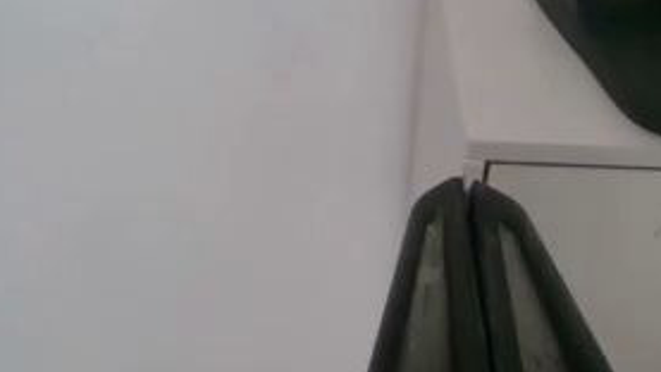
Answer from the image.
is the spot at 635,280 closer than 570 millimeters to the camera
Reply YES or NO. YES.
Say the depth of the spot at 588,48. Measure in millimeters. 309 millimeters.
please estimate depth for the spot at 409,58
Measure in millimeters. 532 millimeters.
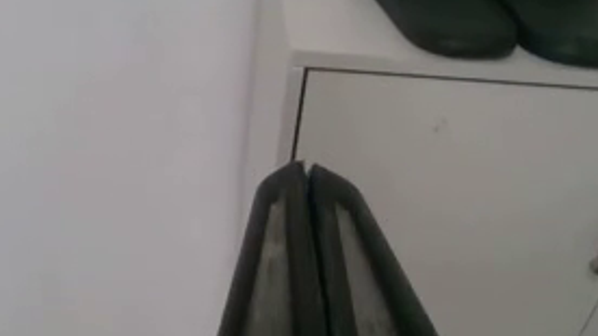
is the spot at 217,35 closer than 1000 millimeters to the camera
Reply YES or NO. YES.
Say the depth of the spot at 432,27. Measure in millimeters. 358 millimeters.
please estimate depth for the spot at 135,222
Measure in millimeters. 696 millimeters.
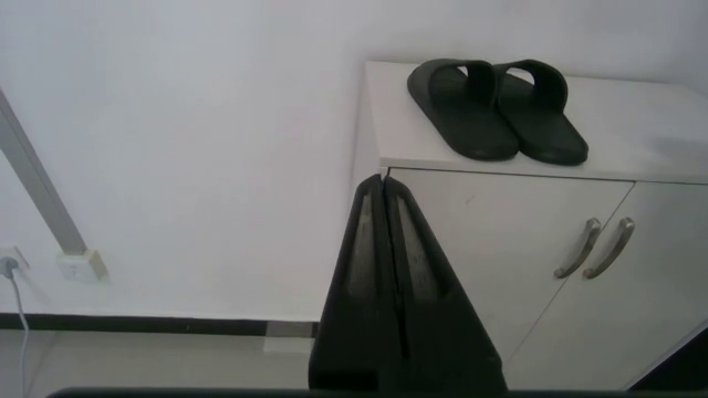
is the spot at 566,317 closer than 930 millimeters to the camera
Reply YES or NO. YES.
Say the depth of the spot at 686,67. Measure in millimeters. 523 millimeters.
please estimate depth for the spot at 493,25
Measure in millimeters. 473 millimeters.
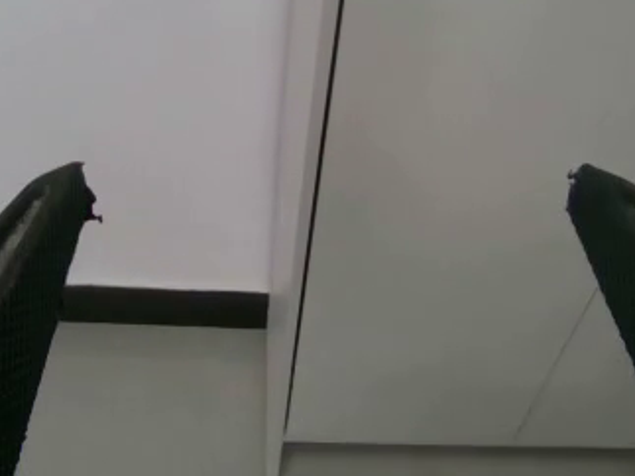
is the spot at 370,61 closer than 100 millimeters to the camera
Reply YES or NO. NO.
Say the depth of the spot at 557,280. Measure in millimeters. 468 millimeters.
please estimate depth for the spot at 352,183
Measure in millimeters. 392 millimeters.
